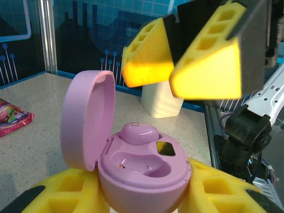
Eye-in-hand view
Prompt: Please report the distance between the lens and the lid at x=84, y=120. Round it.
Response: Somewhere near 0.05 metres.

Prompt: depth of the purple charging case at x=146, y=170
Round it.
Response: Around 0.07 metres.

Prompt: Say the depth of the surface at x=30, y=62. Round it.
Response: It's roughly 0.72 metres from the lens.

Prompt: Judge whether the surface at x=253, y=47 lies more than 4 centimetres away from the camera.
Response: Yep

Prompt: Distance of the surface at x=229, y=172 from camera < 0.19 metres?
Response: Nope

